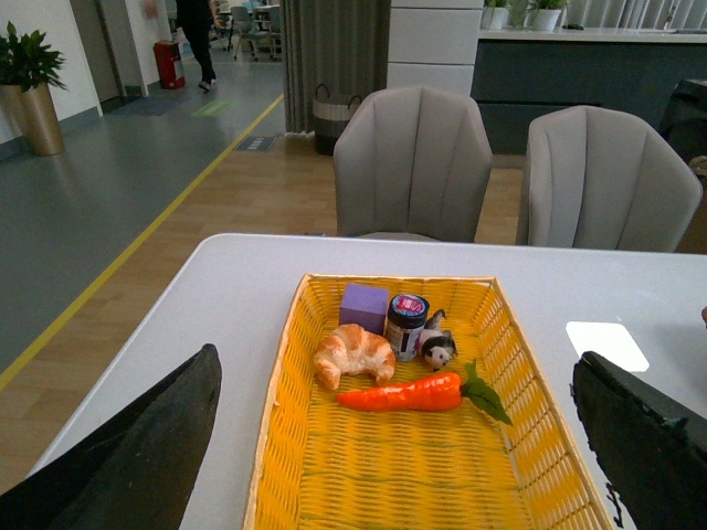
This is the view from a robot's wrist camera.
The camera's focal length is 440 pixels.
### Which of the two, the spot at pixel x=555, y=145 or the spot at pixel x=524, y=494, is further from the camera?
spot at pixel x=555, y=145

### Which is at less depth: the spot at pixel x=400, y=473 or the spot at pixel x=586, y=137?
spot at pixel x=400, y=473

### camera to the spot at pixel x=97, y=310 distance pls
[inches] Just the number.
73.7

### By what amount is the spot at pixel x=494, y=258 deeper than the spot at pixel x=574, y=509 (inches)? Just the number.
18.0

